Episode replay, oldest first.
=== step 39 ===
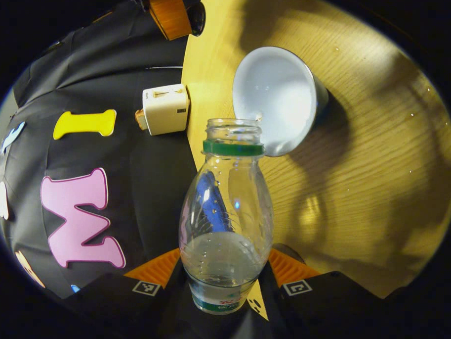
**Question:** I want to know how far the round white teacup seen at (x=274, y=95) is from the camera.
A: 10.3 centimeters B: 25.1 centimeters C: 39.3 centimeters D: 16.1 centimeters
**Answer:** A: 10.3 centimeters

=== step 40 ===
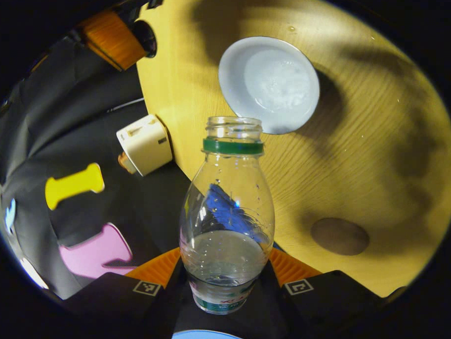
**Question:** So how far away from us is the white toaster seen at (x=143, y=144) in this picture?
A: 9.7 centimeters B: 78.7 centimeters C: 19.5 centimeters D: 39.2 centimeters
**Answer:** D: 39.2 centimeters

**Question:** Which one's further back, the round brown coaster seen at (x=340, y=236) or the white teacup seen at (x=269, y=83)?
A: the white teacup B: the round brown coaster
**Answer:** B: the round brown coaster

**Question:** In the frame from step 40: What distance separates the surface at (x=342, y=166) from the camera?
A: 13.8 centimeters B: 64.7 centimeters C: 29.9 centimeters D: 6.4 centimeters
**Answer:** A: 13.8 centimeters

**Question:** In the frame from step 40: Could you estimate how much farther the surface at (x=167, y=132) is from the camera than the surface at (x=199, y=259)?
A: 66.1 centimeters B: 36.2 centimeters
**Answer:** B: 36.2 centimeters

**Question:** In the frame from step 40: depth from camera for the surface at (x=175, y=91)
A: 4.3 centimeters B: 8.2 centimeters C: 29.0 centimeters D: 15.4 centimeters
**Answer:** C: 29.0 centimeters

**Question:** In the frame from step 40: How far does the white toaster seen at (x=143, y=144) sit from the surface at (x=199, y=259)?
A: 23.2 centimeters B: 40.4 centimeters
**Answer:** B: 40.4 centimeters

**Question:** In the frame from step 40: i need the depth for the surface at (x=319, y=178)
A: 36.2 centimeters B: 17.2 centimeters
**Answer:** B: 17.2 centimeters

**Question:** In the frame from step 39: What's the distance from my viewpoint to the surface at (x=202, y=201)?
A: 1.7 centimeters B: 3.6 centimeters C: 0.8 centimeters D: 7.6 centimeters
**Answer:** D: 7.6 centimeters

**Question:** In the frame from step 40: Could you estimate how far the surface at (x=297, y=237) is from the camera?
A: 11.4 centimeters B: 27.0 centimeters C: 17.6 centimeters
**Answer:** B: 27.0 centimeters

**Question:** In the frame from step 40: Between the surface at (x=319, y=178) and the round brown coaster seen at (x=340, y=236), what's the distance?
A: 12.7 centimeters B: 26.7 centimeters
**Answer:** A: 12.7 centimeters

